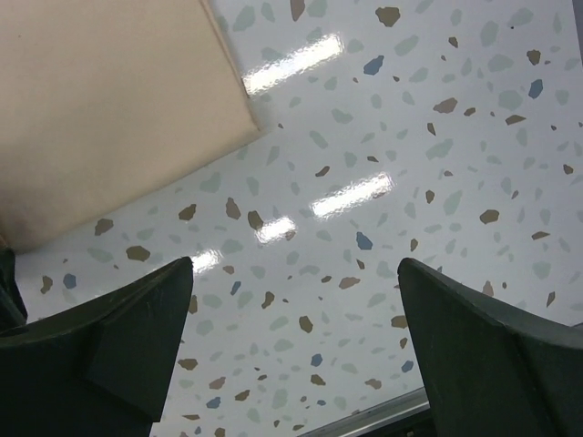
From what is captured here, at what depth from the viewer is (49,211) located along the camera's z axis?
0.311m

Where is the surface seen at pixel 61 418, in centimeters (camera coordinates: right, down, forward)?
(-4.7, 3.8, 7.0)

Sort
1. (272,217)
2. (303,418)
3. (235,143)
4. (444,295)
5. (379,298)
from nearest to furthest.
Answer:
(444,295) < (235,143) < (272,217) < (379,298) < (303,418)

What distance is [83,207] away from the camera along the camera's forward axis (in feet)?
1.024

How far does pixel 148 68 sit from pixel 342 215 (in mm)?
204

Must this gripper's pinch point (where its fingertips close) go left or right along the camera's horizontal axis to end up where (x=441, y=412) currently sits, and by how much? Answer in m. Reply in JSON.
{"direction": "right", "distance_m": 0.045}

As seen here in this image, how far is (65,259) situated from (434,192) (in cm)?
34.5

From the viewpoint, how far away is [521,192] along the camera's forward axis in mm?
338

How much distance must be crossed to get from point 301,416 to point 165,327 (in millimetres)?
333

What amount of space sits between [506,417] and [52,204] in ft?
1.162

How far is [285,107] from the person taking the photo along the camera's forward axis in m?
0.301

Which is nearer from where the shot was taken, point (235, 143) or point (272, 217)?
point (235, 143)

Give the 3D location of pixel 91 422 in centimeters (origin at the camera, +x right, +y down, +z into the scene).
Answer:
(-4.6, 4.4, 7.9)

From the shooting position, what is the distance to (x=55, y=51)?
0.276 meters

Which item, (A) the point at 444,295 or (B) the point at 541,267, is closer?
(A) the point at 444,295

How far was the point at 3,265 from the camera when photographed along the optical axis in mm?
284

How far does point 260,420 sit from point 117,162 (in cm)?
30.5

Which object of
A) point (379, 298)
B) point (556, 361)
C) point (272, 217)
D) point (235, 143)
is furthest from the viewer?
point (379, 298)

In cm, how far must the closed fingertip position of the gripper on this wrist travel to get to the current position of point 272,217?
18.1

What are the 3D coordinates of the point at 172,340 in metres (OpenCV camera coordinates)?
(-0.045, 0.041, 0.126)

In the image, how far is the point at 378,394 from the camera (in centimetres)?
39.5

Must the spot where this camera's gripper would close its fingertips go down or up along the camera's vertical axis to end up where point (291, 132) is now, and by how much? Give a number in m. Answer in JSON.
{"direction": "up", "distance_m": 0.096}

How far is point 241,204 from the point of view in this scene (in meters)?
0.322

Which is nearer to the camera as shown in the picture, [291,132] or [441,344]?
[441,344]

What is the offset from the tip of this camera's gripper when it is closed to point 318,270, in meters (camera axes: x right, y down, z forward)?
(0.020, 0.027, 0.197)

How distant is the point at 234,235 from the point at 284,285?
69 mm

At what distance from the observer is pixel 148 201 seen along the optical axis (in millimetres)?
315
